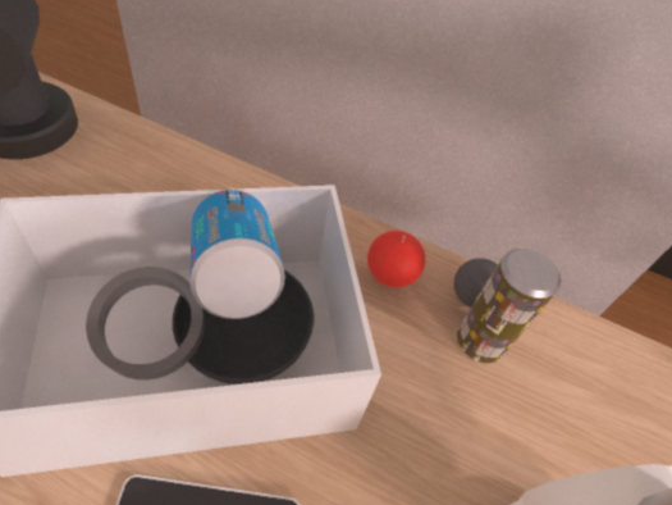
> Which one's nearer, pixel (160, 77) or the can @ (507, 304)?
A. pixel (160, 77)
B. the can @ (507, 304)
B.
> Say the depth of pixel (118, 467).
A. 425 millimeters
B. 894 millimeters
A.
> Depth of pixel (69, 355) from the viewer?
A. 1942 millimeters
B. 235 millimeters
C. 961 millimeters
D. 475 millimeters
D.
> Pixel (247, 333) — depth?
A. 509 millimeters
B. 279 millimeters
A.
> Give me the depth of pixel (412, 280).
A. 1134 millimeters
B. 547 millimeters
B.
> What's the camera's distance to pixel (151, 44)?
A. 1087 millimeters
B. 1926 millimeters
A.
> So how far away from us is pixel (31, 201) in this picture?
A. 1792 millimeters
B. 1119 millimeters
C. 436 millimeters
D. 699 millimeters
C.
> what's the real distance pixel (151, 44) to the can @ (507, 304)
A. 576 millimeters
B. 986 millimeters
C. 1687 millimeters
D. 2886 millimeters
B.
